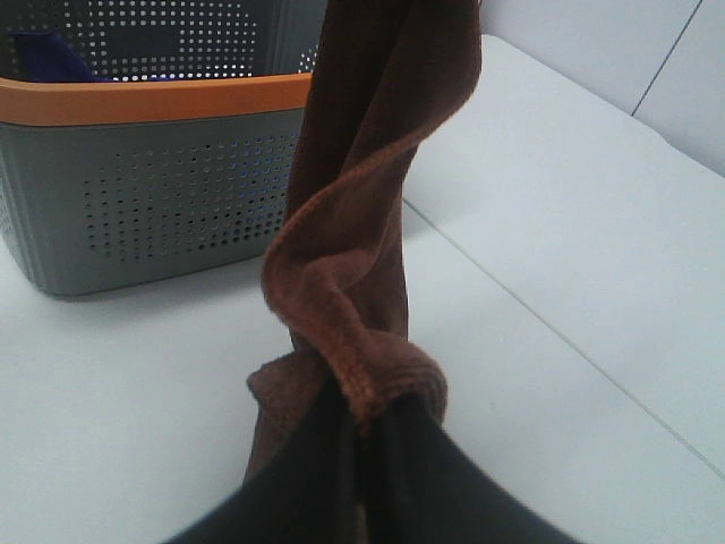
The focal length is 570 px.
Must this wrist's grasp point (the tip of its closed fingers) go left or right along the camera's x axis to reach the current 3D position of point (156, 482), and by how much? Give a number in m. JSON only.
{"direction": "left", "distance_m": 0.107}

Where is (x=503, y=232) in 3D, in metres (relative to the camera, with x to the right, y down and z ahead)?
(0.119, -0.017, 0.479)

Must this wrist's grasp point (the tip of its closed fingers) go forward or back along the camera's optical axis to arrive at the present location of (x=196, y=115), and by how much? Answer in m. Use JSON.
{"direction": "forward", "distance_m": 0.171}

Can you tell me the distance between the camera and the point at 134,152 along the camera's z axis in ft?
0.973

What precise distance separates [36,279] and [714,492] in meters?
0.443

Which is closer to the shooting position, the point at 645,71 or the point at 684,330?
the point at 684,330

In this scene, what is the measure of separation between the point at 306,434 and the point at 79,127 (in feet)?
0.787

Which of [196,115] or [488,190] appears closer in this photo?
[196,115]

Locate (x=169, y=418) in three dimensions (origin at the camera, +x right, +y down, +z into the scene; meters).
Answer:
(-0.107, 0.092, 0.317)

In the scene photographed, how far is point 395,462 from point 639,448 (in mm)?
359

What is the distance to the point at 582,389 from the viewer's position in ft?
1.284

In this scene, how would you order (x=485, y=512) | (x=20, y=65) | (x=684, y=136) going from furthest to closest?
(x=684, y=136), (x=20, y=65), (x=485, y=512)

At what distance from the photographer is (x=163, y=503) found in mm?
291

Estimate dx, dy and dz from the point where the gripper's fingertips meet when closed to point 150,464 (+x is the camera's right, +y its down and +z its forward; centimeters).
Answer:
(-11.2, 8.0, 18.0)

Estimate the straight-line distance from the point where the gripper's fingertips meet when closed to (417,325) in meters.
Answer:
0.276

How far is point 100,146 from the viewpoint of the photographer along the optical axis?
0.284 m

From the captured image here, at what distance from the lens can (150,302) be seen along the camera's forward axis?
1.189 ft

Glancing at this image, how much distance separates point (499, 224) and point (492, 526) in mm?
437

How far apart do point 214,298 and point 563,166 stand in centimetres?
37.2

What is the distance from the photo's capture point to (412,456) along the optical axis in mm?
80

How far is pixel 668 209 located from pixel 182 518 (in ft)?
1.654

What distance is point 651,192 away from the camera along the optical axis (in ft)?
1.865

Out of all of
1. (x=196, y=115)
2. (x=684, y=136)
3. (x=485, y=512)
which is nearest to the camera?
(x=485, y=512)

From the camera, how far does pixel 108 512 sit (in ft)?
0.924

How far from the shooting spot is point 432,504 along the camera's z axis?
0.224 feet

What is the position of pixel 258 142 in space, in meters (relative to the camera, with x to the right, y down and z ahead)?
(-0.060, -0.064, 0.330)

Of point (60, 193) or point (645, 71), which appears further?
point (645, 71)
